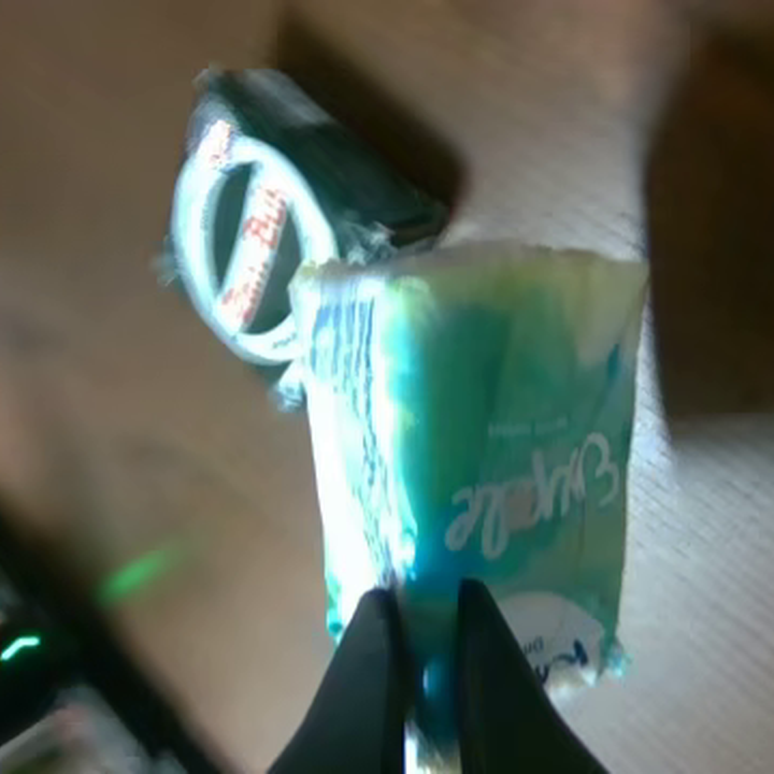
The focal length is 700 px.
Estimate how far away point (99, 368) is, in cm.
29.4
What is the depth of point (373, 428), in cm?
8.3
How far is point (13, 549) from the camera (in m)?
0.444
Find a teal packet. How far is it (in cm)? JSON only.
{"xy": [469, 342], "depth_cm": 8.1}
